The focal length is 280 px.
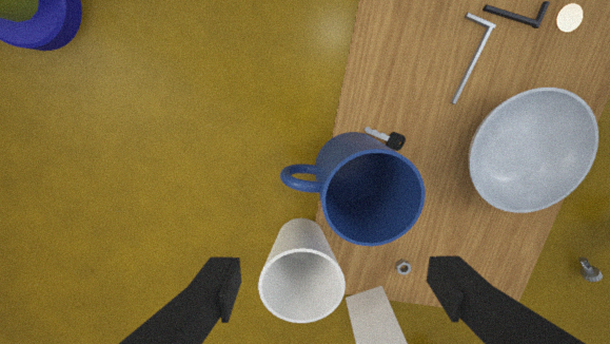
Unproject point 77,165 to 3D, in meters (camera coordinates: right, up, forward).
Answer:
(-0.259, 0.008, 0.321)

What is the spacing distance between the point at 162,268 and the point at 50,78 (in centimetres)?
24.5

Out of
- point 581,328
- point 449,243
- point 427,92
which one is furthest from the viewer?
point 581,328

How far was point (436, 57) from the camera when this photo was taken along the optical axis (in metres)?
0.297

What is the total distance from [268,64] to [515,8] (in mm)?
256

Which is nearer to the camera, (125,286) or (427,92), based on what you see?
(427,92)

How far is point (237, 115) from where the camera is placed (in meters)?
0.311

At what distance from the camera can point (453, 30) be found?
0.291 metres

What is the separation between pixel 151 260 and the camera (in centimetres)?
35.5

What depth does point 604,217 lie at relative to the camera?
1.166 feet

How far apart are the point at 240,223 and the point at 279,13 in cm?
23.5

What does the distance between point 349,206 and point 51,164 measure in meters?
0.341

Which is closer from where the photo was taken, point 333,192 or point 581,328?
point 333,192

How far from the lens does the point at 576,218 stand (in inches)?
13.97

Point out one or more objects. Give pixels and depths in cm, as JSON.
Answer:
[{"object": "mug", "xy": [362, 189], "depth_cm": 33.0}, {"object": "bowl", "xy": [533, 150], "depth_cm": 32.3}, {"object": "nut", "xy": [400, 264], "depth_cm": 35.3}, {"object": "hex key", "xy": [476, 53], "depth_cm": 29.3}, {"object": "cup", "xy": [301, 274], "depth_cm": 32.7}, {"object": "box", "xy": [376, 327], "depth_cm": 31.4}]

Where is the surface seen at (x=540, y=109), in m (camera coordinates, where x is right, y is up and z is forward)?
(0.249, 0.066, 0.303)

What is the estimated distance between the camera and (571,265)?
1.222 feet

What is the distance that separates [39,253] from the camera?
13.73 inches
